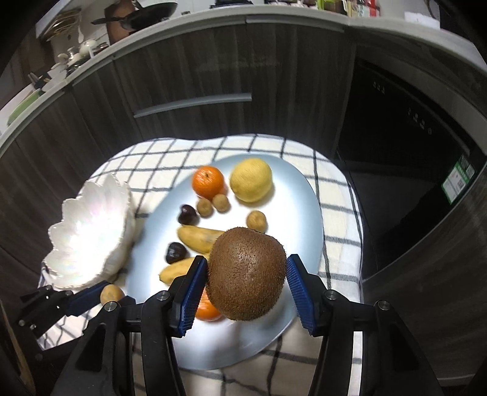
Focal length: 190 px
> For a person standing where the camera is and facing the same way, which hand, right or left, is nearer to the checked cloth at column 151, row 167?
left
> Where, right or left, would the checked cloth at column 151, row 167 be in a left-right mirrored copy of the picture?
right
